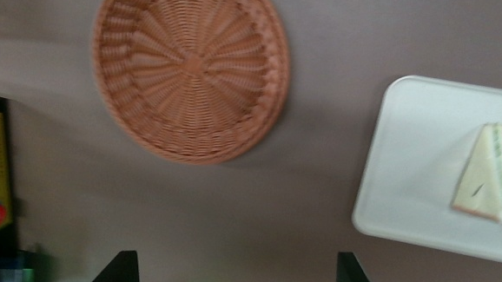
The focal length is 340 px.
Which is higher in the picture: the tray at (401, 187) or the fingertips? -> the tray at (401, 187)
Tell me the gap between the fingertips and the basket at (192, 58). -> 0.408 meters
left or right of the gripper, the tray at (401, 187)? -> right
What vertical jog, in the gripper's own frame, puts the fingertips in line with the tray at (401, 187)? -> down: 0.073 meters
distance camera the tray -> 0.539 meters
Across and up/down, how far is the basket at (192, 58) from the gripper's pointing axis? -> left: 0.097 meters, up: 0.129 meters
